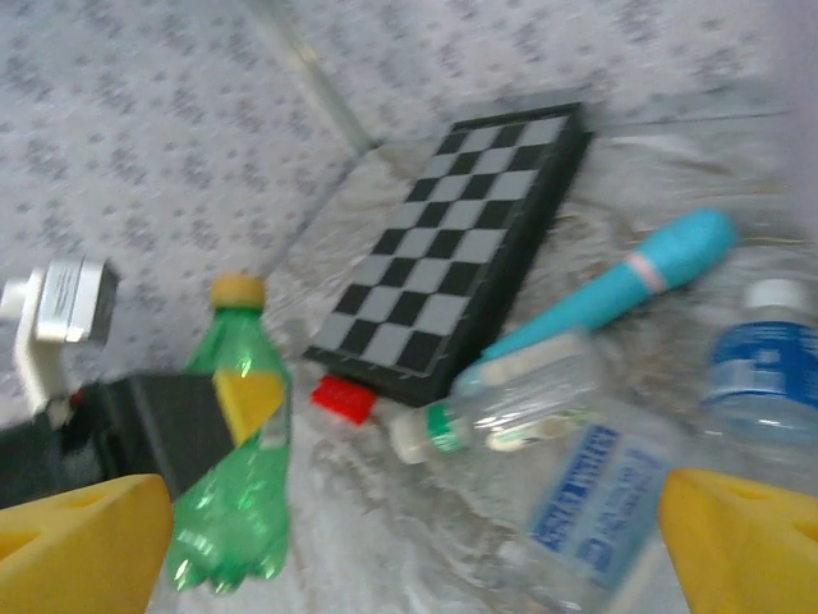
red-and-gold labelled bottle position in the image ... red-and-gold labelled bottle not visible
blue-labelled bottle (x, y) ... column 601, row 512
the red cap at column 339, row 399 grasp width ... 3.4 centimeters
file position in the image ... not found
